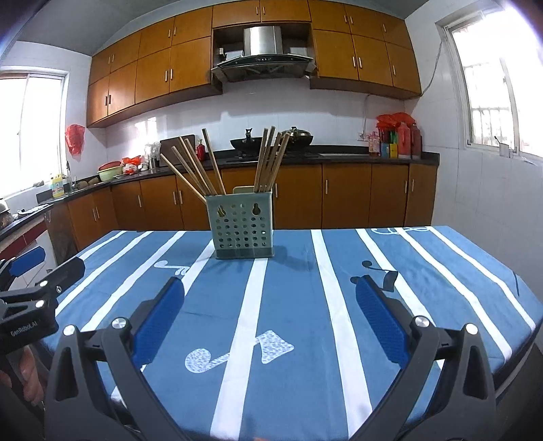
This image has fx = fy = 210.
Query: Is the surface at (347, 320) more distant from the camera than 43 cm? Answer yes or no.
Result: No
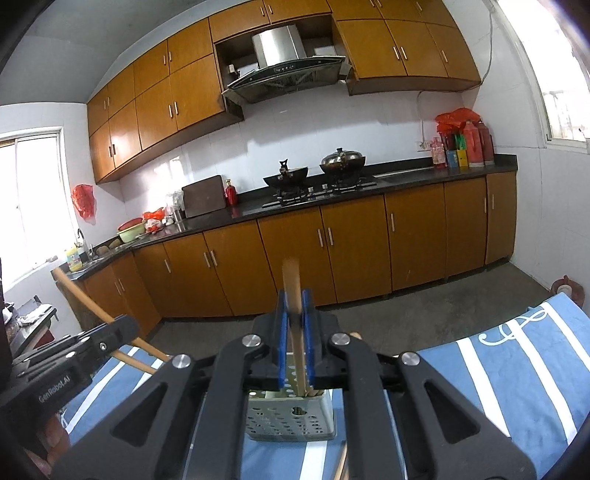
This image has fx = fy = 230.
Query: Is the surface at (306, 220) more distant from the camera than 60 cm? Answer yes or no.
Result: Yes
